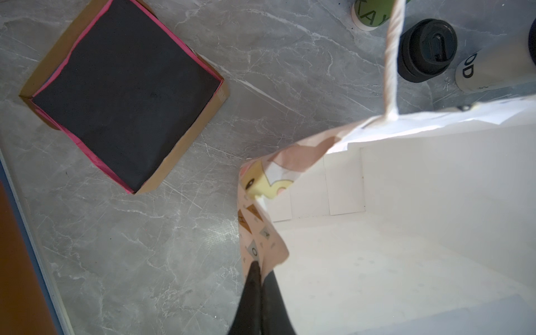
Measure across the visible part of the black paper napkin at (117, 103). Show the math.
Physical size ~ 19.3 cm
Opposite edges: (83, 142), (173, 40)
Size in pixels = sqrt((173 - 83)**2 + (142 - 40)**2) = 136 px
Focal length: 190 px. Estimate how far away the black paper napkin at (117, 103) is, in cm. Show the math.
Distance from the camera = focal length * physical size / size in pixels = 190 * 19.3 / 136 = 27.0 cm
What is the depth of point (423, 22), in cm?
31.4
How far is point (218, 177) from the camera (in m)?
0.330
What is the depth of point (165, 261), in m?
0.329
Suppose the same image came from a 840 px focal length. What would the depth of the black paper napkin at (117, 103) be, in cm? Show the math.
Distance from the camera = focal length * physical size / size in pixels = 840 * 19.3 / 136 = 119.2 cm
